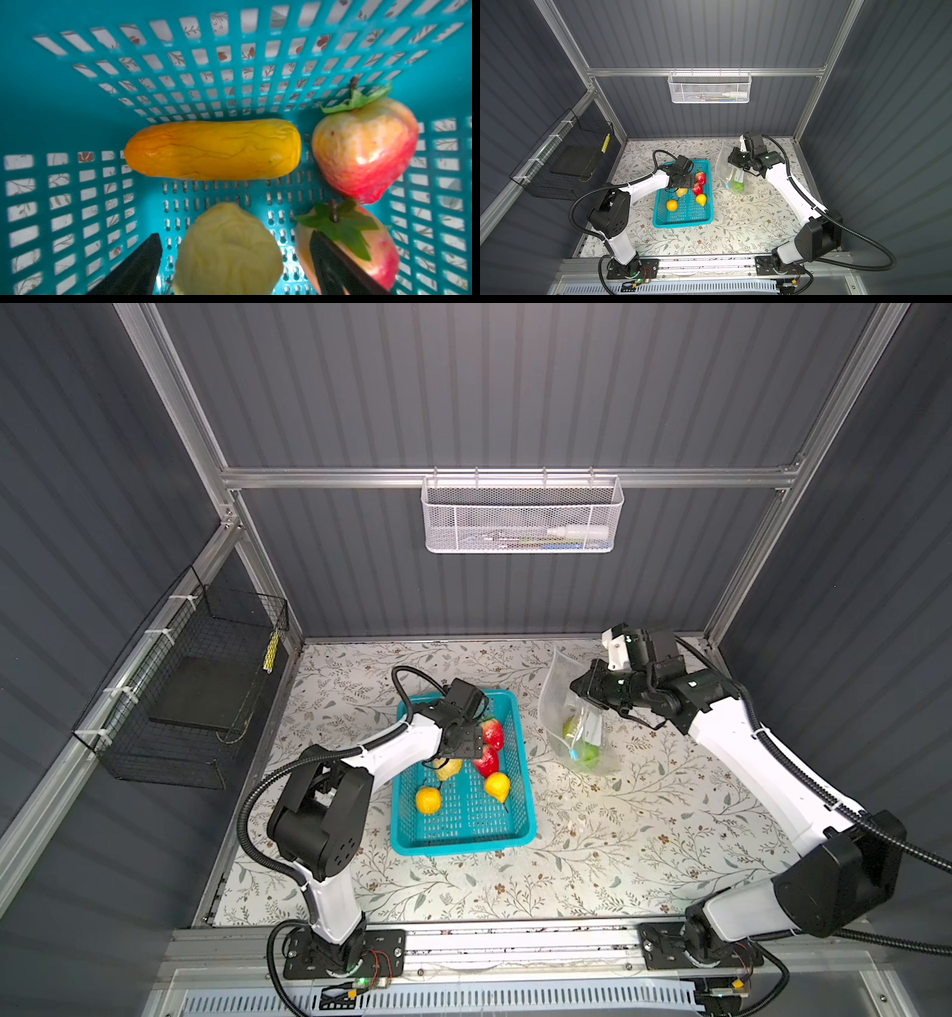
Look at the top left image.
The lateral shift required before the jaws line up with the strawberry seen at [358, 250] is 6.9 centimetres to the right.
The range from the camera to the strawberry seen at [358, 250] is 9.3 centimetres.
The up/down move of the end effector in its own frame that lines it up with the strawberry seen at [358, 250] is 0.2 centimetres down.
